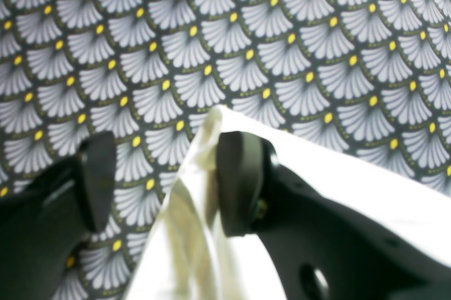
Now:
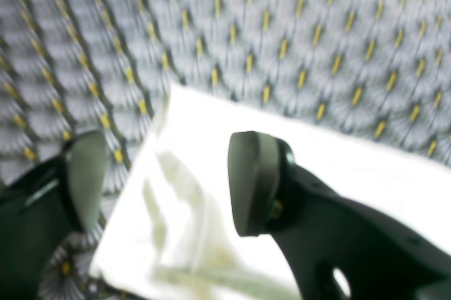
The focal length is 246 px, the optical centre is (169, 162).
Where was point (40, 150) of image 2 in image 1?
hidden
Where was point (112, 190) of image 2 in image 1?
[138, 222]
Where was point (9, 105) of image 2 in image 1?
[26, 114]
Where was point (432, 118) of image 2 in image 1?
out of view
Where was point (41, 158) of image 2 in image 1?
hidden
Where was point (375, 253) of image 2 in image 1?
on the gripper
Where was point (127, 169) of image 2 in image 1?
[157, 198]
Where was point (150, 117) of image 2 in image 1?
[186, 140]
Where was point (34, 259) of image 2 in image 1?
on the gripper
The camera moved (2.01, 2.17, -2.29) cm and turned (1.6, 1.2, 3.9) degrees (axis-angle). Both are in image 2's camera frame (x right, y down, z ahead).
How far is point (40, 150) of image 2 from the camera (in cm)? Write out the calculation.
In image 1: hidden, so can't triangulate
Estimated depth ≈ 17.2 cm
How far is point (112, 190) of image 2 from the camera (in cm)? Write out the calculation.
In image 1: (138, 222)
Lens distortion: small
Without the rotation = (138, 222) rotated by (-1.6, -1.2, -3.9) degrees = (137, 232)
Shift in y = 232 - 190 = 42 px
Pixels from centre = 232 - 162 = 70 px
Depth = (focal length × move down - pixels from centre × move ahead) / shift = (246 × 2.17 - 70 × (-2.29)) / 42 = (533.82 - (-160.3)) / 42 = 694.12 / 42 = 16.5 cm
